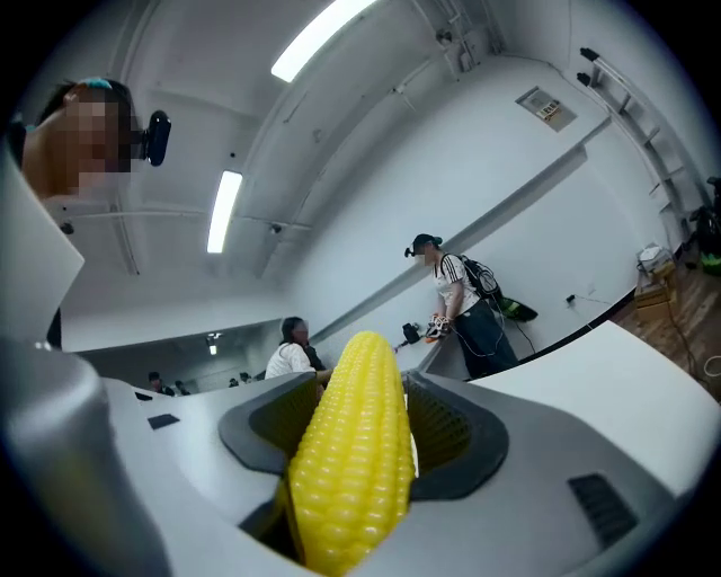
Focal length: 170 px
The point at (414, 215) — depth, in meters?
approx. 1.749 meters
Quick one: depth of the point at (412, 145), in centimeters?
approx. 162.3 centimeters
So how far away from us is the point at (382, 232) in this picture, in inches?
approx. 79.0 inches
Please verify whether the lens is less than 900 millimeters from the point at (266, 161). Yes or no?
no
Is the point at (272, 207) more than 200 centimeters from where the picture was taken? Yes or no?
yes
